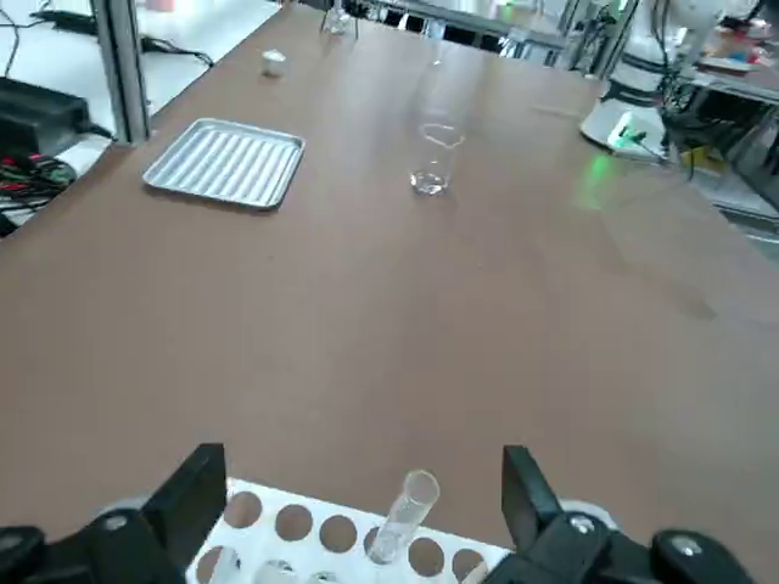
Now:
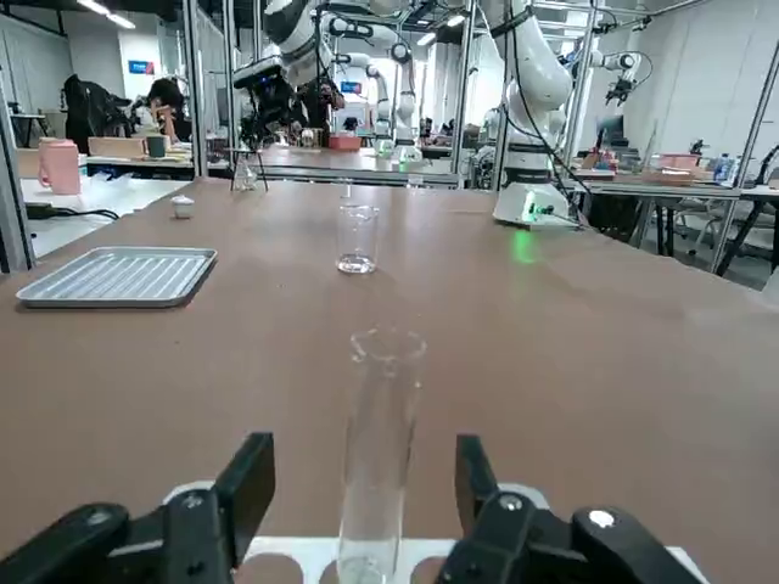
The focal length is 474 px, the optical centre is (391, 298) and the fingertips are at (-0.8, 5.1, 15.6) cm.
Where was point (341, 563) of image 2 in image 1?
[380, 533]
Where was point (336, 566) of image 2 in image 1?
[374, 533]
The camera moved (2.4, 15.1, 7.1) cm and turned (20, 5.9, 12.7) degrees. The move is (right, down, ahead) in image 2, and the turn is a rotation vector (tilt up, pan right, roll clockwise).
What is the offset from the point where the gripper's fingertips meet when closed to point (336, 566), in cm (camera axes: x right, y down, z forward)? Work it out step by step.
Same point in image 1: (374, 533)
Lens distortion: small
Corrected for the turn = (374, 533) rotated by (-20, -5.9, -12.7) degrees = (403, 799)
Parallax in y = 799 - 566 = 233 px
Pixels from centre = 799 - 298 = 501 px
Depth = (focal length * move down - pixels from centre * move ahead) / parallax = (474 * 15.1 - 501 * 7.1) / 233 = (7157.4 - 3557.1) / 233 = 3600.3 / 233 = 15.5 cm
Right of the camera = (x - centre x) * depth / focal length = (336 - 391) * 15.5 / 474 = -1.8 cm
Down from the camera = (y - centre y) * depth / focal length = (566 - 298) * 15.5 / 474 = 8.8 cm
From the fingertips = (right, down, depth) - fingertips = (-1.8, 8.8, 15.5) - (-0.8, 5.1, 15.6) = (-1.0, 3.7, -0.1) cm
Is that point where the fingertips would close? no
